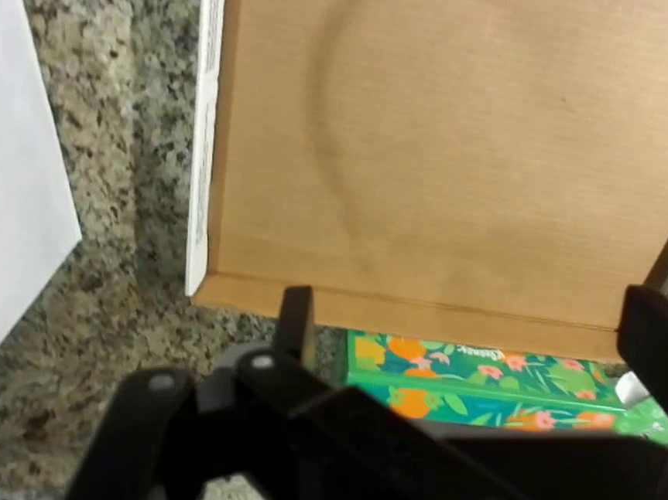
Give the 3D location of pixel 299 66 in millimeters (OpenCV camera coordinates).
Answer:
(-23, -125, 389)

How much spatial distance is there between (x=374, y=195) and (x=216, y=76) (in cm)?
14.3

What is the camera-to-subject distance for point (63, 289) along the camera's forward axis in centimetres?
49.5

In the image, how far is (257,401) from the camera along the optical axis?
0.347ft

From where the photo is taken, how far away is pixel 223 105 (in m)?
0.404

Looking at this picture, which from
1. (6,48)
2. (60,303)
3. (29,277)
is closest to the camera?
(6,48)

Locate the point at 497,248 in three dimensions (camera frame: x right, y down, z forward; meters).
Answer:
(0.135, -0.001, 0.461)

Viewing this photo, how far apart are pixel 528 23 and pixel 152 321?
38.6 centimetres

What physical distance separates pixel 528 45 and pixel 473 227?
142mm

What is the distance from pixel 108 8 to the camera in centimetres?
37.8

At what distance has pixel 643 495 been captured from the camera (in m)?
0.081

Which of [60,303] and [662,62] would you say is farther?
[60,303]

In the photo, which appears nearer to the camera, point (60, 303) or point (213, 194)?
point (213, 194)

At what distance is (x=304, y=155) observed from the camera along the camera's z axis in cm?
42.3

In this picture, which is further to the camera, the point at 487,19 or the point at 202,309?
the point at 202,309

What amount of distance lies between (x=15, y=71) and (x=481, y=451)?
383mm

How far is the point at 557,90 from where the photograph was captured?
393mm

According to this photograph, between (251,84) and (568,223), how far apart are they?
0.878ft

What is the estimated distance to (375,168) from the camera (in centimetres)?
42.8

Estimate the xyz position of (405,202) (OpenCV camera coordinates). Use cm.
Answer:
(5.7, -3.7, 44.1)

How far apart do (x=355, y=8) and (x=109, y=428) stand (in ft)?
1.094

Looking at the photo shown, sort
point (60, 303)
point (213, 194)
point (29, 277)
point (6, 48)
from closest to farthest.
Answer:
point (6, 48) → point (29, 277) → point (213, 194) → point (60, 303)

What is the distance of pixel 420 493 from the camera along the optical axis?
7.3cm
